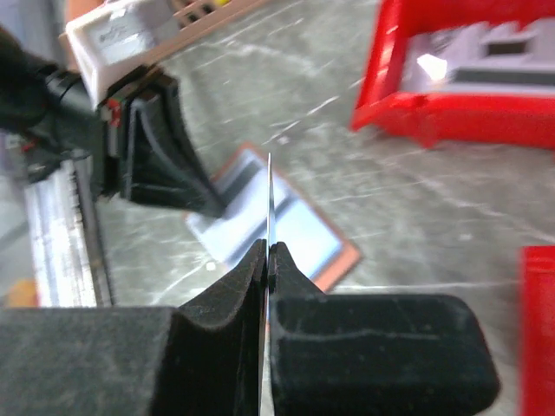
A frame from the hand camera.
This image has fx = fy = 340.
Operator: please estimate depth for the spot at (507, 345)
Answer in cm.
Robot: 22.4 cm.
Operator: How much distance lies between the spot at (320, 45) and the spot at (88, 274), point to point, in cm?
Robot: 37.2 cm.
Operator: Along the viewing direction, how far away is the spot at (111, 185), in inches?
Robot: 10.6 in.
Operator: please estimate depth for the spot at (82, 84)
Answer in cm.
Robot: 24.9 cm.
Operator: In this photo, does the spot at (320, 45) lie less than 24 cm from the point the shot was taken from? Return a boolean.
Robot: False
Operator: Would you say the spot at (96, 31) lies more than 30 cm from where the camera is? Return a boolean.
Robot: False
